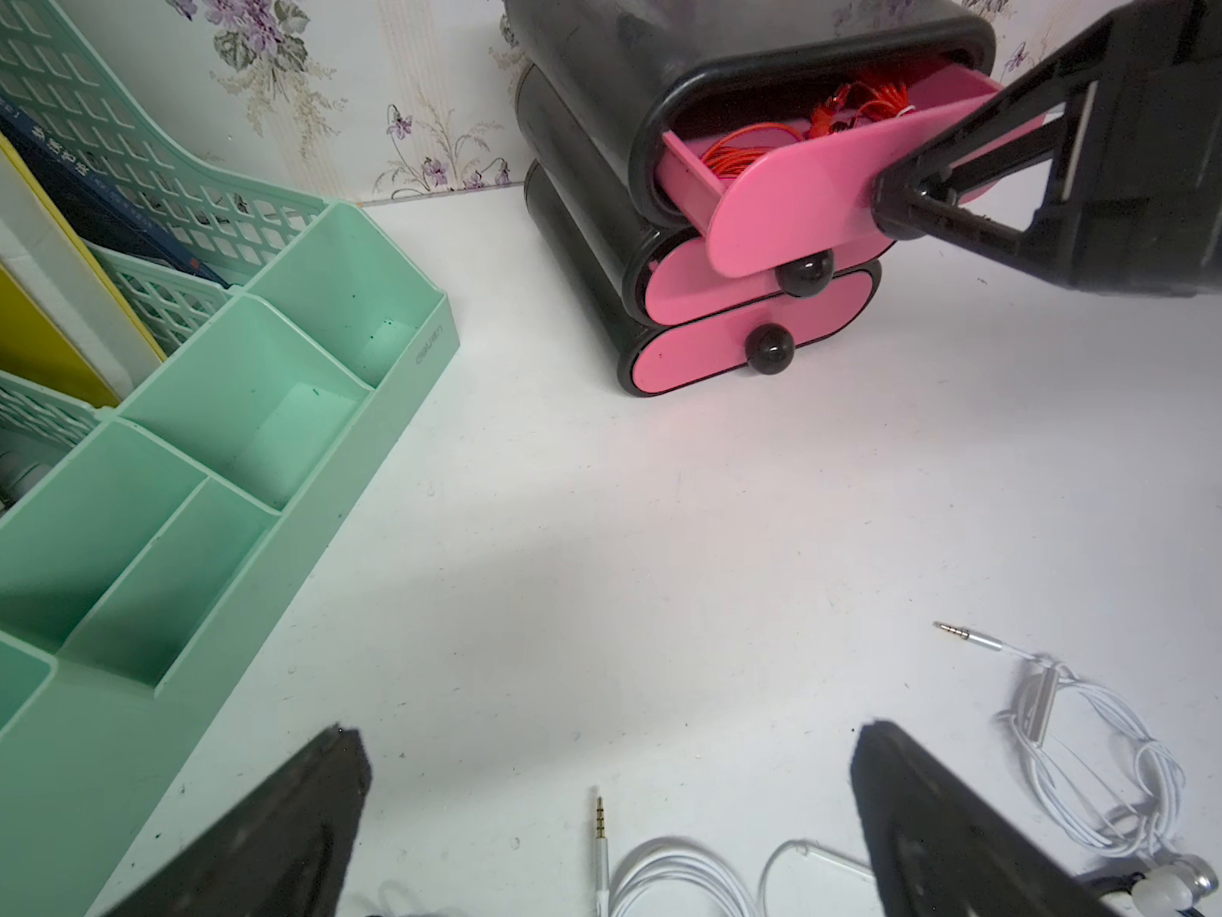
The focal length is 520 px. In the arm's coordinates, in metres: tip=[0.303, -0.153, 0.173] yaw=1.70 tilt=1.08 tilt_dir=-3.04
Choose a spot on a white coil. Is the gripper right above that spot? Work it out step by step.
White coil: pixel (684, 871)
Where the gripper would land: (594, 801)
Error right in the image ~ 0.038 m
Error up in the image ~ -0.024 m
Image right, in the arm's axes = (cos(yaw), sin(yaw)) = (cos(1.70), sin(1.70)) = (-0.129, 0.992)
Image up, in the arm's axes = (-sin(yaw), cos(yaw)) = (-0.992, -0.129)
Move = error right * image right + error up * image up = 0.038 * (-0.129, 0.992) + (-0.024) * (-0.992, -0.129) = (0.019, 0.041) m
New position = tip + move = (0.303, -0.153) + (0.019, 0.041) = (0.322, -0.112) m
Length of the move = sqrt(0.019**2 + 0.041**2) = 0.045 m
Lined up (within 0.02 m)? 0.045 >= 0.02, so no
